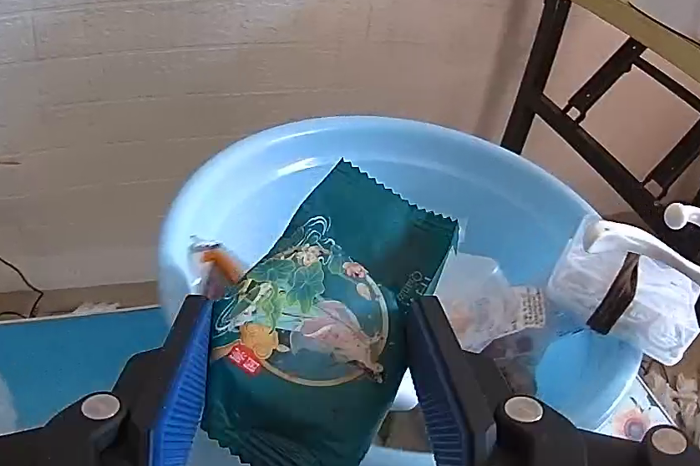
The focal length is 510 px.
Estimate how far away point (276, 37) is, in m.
0.73
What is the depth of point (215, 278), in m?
0.19
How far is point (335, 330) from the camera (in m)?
0.11
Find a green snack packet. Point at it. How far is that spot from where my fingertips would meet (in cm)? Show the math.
Where the fingertips would meet: pixel (306, 310), depth: about 13.1 cm
Green snack packet: pixel (306, 367), depth: about 10.5 cm
Ahead = object depth - fingertip depth = 10.5 - 13.1 = -2.6 cm
Right of the fingertips: about 0.0 cm
Down from the fingertips: about 0.6 cm
Straight-line distance = sqrt(ahead^2 + right^2 + down^2) = sqrt((-2.6)^2 + 0.0^2 + 0.6^2) = 2.7 cm
